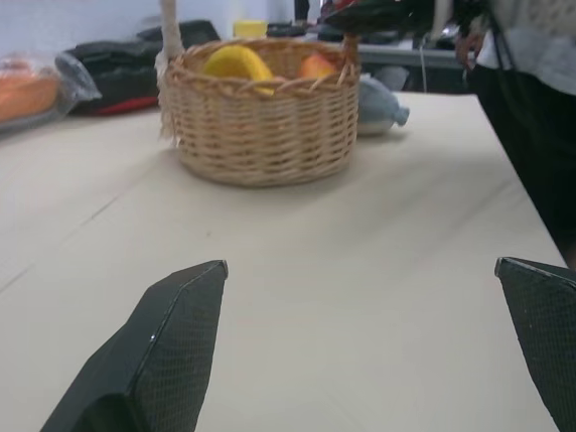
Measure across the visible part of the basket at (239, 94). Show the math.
True size ≈ 19.3 cm
Edges: (160, 90), (356, 102)
Apparent size = √((356 − 160)² + (102 − 90)²) = 196 px
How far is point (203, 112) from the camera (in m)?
0.354
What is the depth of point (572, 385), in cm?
7.3
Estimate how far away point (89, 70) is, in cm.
58.6
